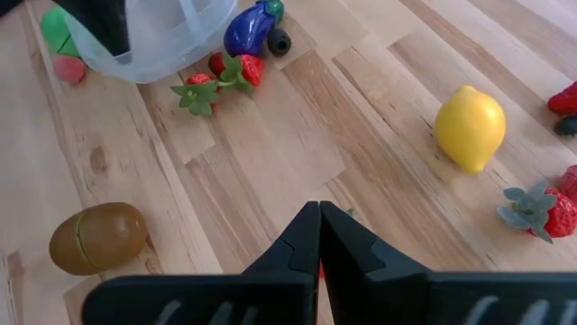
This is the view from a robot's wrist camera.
Which piece, left or right, would the yellow lemon land in if the picture were sliced top to bottom at a point between the yellow lemon and the dark berry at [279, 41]?
Answer:
Right.
Of the dark berry or the strawberry at [542, 212], which would a left-moving sweep hit last?
Answer:
The dark berry.
Moving the strawberry at [542, 212] and the dark berry only sideways so that one eclipses the other as seen from the camera, which does the eclipsing, the dark berry or the strawberry at [542, 212]?
Answer:
The strawberry.
To place a caption next to the strawberry at [542, 212] inside the gap between the strawberry at [542, 212] and the gripper, should it sit to the right or left of the strawberry at [542, 212]?
Answer:
Left.
Suppose you list the objects from nearest to farthest relative to the camera. Is the dark berry listed earlier than the strawberry at [542, 212]?
Answer:
No.
Suppose the right side of the image were blacked out. Would the yellow lemon be hidden?
Answer:
Yes.
